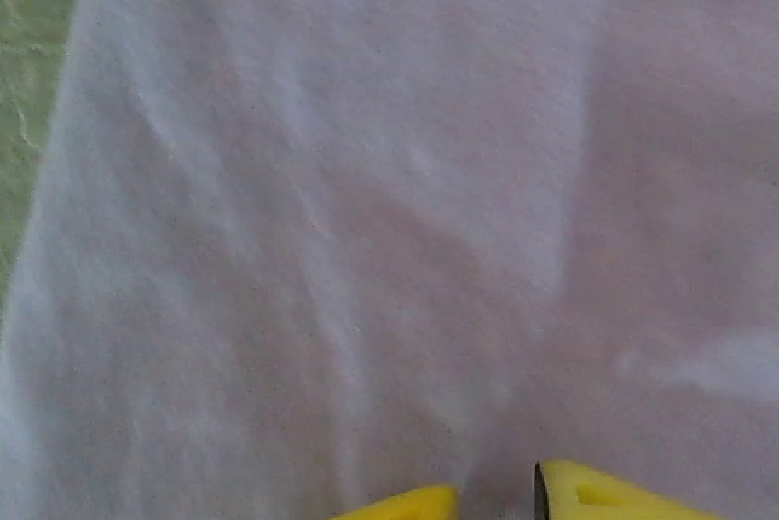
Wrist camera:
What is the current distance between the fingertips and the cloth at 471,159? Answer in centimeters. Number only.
4.9
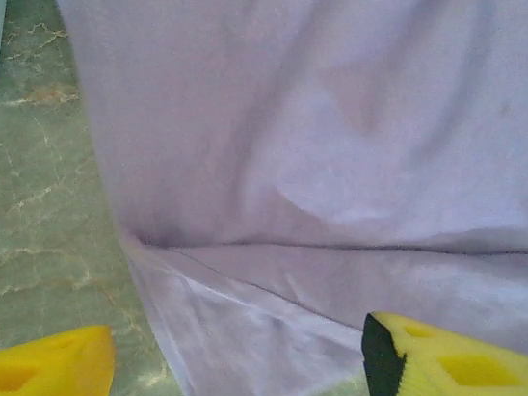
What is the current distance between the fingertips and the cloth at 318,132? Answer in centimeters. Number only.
14.4
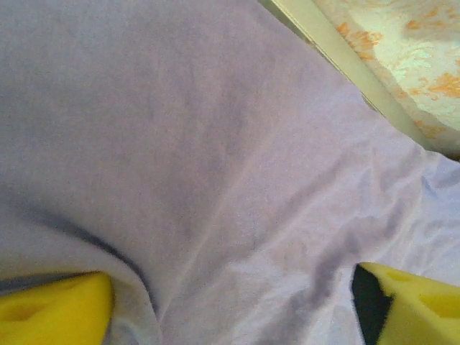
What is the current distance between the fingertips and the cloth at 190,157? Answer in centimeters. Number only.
4.5
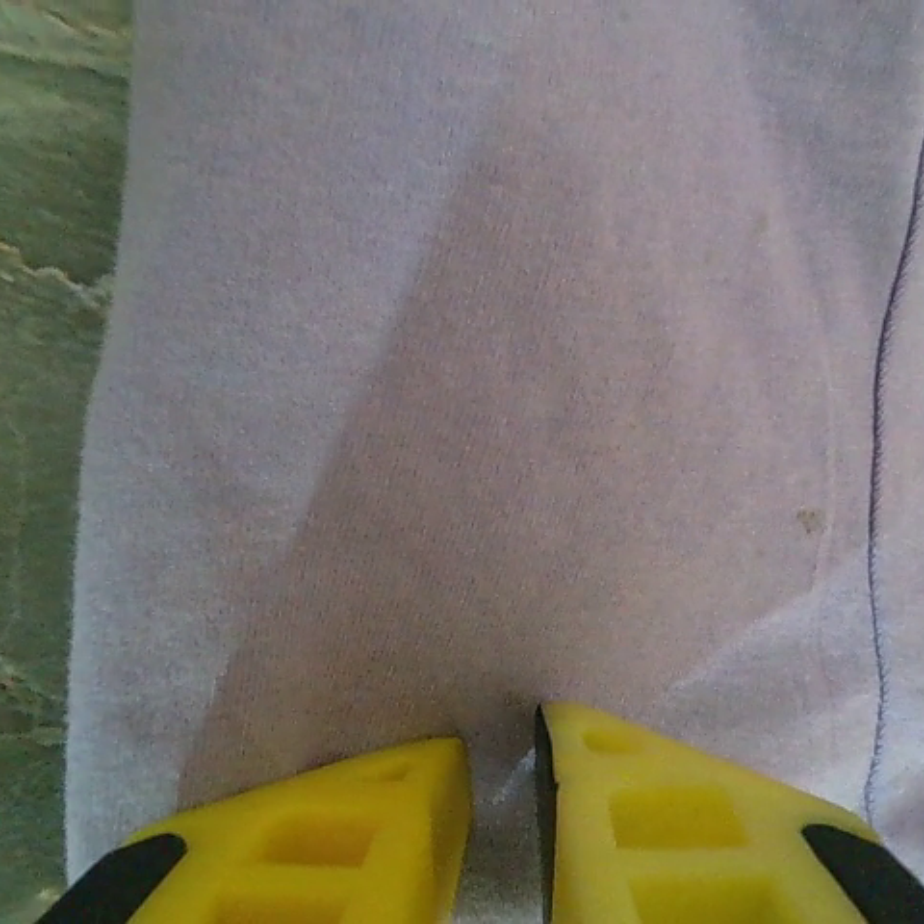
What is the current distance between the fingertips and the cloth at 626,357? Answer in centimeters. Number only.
5.0
